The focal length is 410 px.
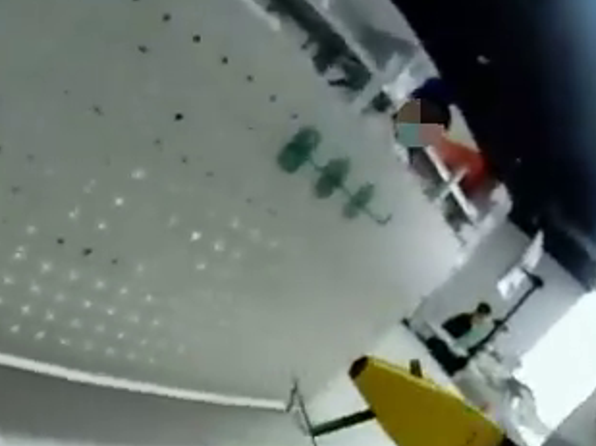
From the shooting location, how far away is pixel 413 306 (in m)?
0.609

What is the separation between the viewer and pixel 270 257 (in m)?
0.398

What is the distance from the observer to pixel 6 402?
0.888 feet

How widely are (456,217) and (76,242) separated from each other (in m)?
4.782

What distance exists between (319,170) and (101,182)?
0.607 feet

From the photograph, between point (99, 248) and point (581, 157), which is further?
point (581, 157)

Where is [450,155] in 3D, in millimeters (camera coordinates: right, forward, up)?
(1688, 4315, 789)

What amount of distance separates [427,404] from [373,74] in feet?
9.081

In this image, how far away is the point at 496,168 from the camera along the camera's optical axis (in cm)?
463.5

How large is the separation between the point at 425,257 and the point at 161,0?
17.67 inches

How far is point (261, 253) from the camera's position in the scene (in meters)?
0.388

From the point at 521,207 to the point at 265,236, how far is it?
546.9 centimetres

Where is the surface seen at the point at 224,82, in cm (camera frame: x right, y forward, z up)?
(-4.9, 27.6, 10.1)

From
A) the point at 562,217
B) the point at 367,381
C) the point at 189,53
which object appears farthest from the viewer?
the point at 562,217

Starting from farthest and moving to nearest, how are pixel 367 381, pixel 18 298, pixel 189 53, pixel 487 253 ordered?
pixel 487 253, pixel 18 298, pixel 189 53, pixel 367 381

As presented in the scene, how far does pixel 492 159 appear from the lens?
4.520 meters

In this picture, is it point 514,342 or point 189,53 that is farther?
point 514,342

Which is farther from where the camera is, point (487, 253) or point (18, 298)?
point (487, 253)

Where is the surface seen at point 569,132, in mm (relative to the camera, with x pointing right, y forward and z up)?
(2346, 2930, 878)

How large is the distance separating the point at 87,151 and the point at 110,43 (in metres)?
0.077

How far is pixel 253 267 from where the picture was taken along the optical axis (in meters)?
0.395

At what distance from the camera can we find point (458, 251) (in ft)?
1.925

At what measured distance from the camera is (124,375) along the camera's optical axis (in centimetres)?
39.3
